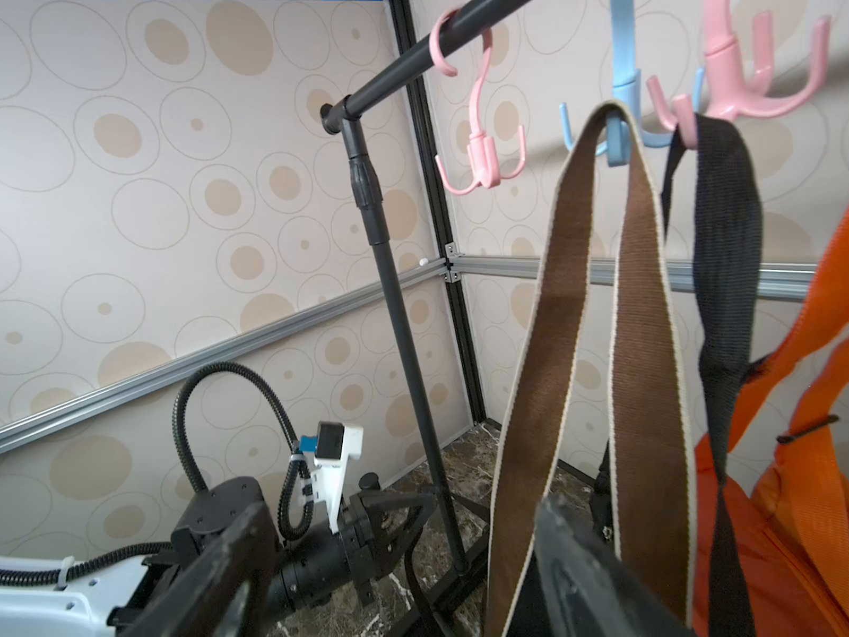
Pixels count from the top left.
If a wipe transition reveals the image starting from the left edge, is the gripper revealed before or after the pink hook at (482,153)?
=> Before
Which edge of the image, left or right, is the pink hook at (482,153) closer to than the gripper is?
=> Right
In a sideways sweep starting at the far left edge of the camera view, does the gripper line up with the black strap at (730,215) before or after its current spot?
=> After
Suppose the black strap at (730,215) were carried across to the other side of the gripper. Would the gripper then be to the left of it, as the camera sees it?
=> No
